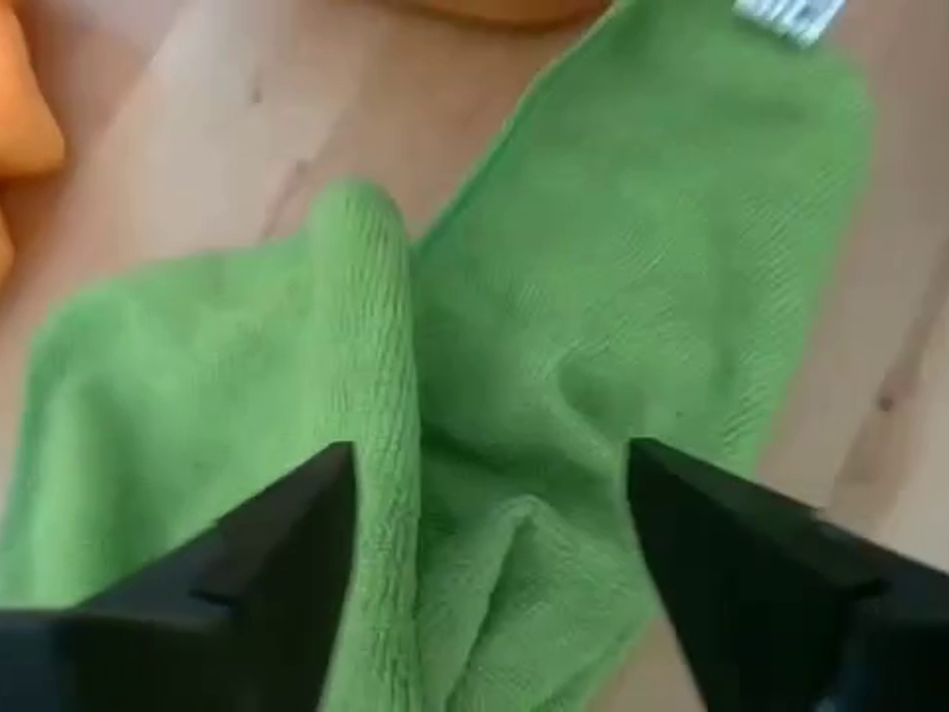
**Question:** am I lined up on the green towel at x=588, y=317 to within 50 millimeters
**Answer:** yes

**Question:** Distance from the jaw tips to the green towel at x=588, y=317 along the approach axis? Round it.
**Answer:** about 0.07 meters

